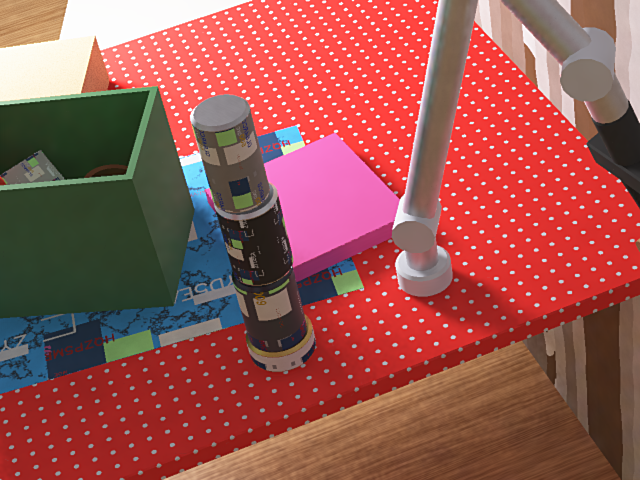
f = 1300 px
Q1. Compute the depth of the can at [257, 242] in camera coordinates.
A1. 1.48m.

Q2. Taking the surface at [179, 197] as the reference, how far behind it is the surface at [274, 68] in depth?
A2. 0.33m.

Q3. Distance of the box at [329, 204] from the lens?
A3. 1.81m.

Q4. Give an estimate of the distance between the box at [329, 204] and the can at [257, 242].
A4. 0.34m.

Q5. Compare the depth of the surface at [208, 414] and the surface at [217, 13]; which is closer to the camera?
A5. The surface at [208, 414].

